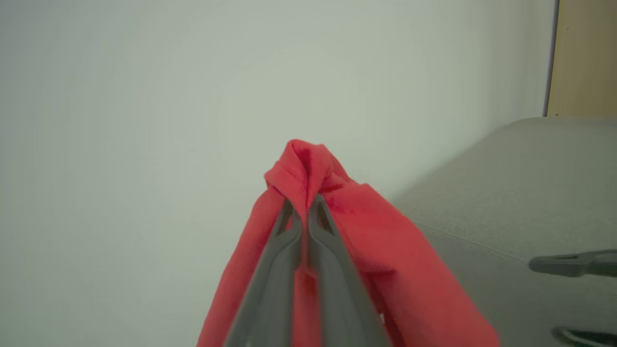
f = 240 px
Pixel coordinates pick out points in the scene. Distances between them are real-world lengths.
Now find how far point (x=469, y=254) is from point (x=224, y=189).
48.9 cm
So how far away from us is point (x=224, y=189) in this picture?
45.7 cm
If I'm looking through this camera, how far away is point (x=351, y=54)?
55.6 cm
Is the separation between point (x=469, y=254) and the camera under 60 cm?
yes
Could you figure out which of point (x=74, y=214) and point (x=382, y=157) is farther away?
point (x=382, y=157)
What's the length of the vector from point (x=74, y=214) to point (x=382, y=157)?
67.3 cm
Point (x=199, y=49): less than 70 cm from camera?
yes
